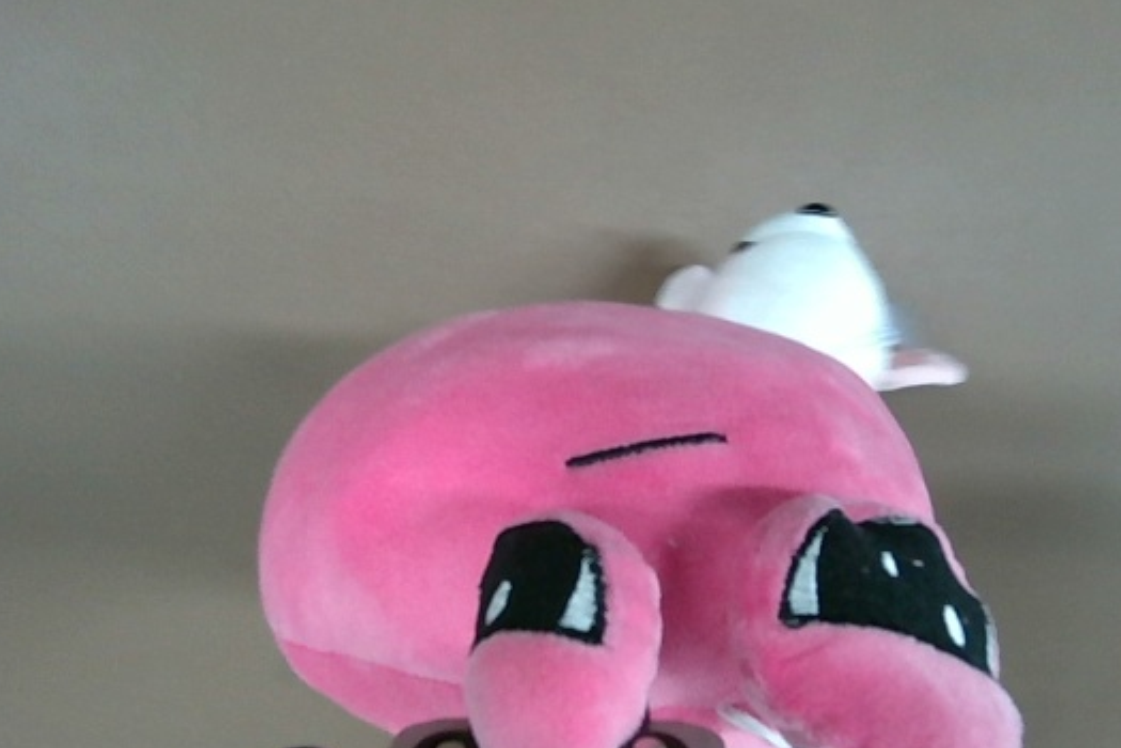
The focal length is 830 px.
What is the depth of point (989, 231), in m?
0.56
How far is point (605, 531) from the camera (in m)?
0.15
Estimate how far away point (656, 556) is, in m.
0.17
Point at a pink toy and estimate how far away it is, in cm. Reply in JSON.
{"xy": [556, 524], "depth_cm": 15.2}
